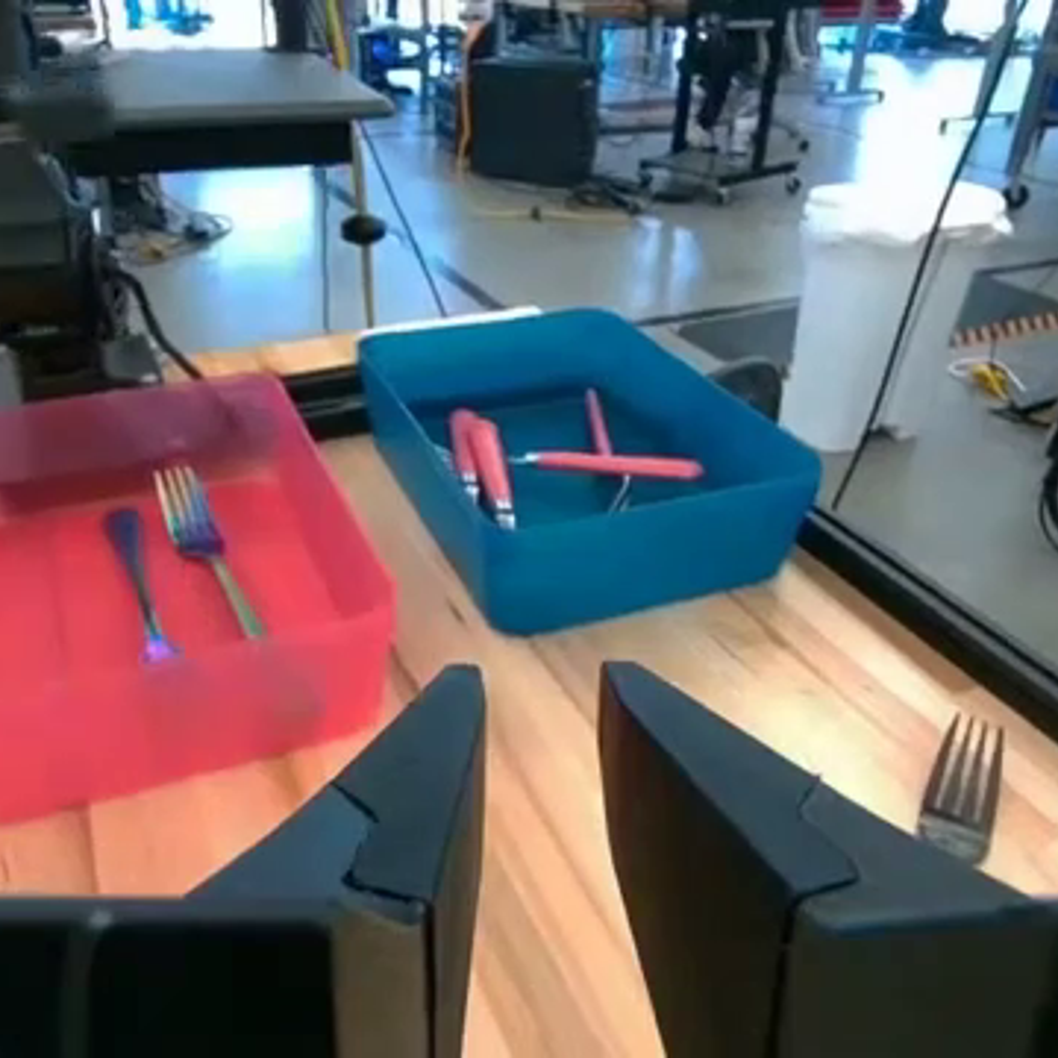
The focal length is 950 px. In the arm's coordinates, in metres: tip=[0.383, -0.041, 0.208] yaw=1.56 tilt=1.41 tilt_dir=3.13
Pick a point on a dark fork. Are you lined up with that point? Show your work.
Dark fork: pixel (959, 786)
Where the gripper would land, going straight down: below the image
Gap right in the image ≈ 0.191 m
Gap up in the image ≈ 0.196 m
Image right, in the arm's axes = (cos(yaw), sin(yaw)) = (cos(1.56), sin(1.56)) = (0.011, 1.000)
Image up, in the arm's axes = (-sin(yaw), cos(yaw)) = (-1.000, 0.011)
Move = gap right × image right + gap up × image up = 0.191 × (0.011, 1.000) + 0.196 × (-1.000, 0.011) = (-0.194, 0.193) m
Target = tip + move = (0.383, -0.041) + (-0.194, 0.193) = (0.189, 0.152) m
Length of the move = √((-0.194)² + 0.193²) = 0.274 m
Lined up (within 0.02 m)? 0.274 ≥ 0.02, so no
